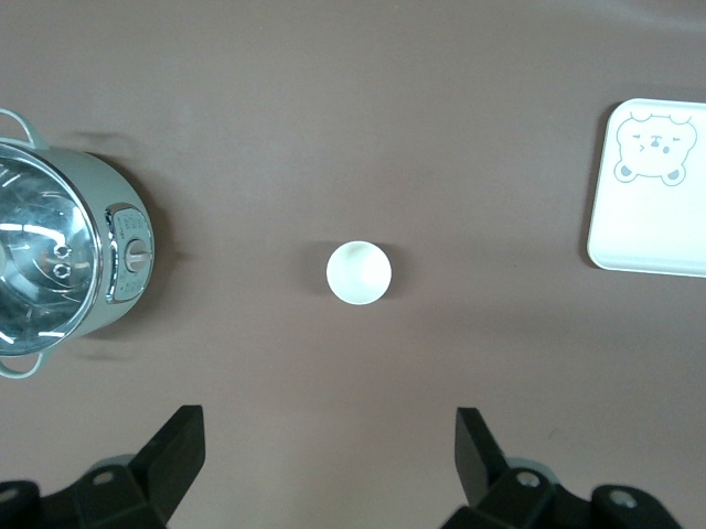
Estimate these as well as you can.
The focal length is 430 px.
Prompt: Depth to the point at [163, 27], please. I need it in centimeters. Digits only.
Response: 55.3

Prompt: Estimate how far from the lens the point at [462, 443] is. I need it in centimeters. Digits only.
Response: 14.2

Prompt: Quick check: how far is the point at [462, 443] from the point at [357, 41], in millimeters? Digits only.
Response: 539

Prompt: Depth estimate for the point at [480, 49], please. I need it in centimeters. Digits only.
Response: 54.5

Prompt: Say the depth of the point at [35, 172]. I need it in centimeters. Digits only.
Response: 48.3

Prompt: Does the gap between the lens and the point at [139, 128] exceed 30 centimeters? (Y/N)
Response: Y

